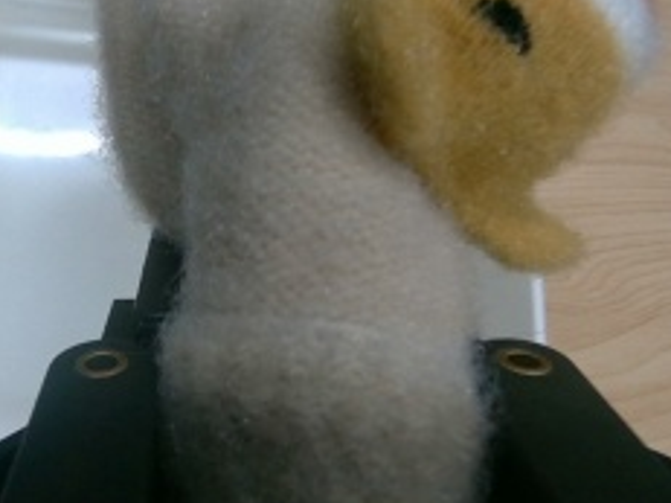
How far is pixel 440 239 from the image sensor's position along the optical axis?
7.9 cm

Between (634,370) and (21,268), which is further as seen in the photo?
(634,370)

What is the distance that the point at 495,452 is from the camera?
7.3 centimetres

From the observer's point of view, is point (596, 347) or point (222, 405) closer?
point (222, 405)

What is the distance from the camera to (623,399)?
30.7 centimetres

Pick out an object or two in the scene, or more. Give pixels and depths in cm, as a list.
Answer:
- plush toy (315,295): 7.1 cm

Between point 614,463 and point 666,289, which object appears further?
point 666,289

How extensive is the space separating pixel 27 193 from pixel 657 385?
0.290m

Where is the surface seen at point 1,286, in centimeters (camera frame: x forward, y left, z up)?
(20.6, 11.8, -1.2)

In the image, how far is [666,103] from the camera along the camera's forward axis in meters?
0.356

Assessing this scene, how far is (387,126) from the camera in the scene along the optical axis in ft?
0.253

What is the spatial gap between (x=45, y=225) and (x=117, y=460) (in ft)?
0.589

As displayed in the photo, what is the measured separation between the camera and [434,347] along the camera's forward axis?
7.3cm

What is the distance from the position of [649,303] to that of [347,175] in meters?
0.291

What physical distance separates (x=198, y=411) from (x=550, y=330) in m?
0.254

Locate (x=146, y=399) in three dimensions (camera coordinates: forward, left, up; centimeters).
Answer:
(7.1, 2.2, -1.8)

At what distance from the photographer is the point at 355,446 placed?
0.216ft

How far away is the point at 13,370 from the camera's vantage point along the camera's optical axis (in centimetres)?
20.3
